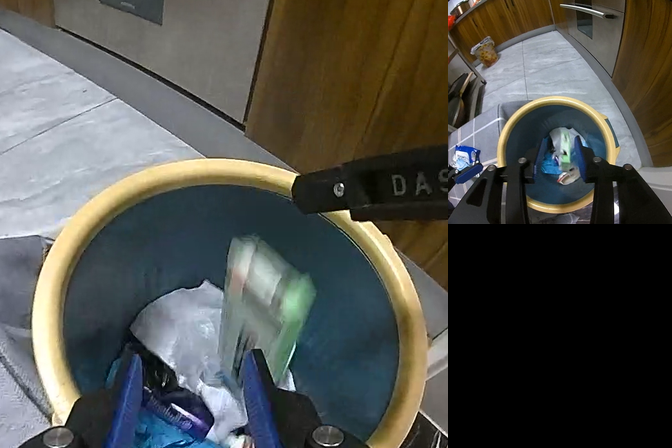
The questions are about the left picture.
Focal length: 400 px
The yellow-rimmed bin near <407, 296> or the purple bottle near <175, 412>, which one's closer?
Closer: the yellow-rimmed bin
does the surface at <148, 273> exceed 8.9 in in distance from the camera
yes
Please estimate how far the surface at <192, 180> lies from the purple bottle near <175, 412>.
Estimated: 23.7 cm.
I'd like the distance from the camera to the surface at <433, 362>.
Close to 43.3 cm.
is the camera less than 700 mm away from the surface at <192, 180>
yes
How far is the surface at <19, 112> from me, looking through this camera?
Depth: 76.1 cm.
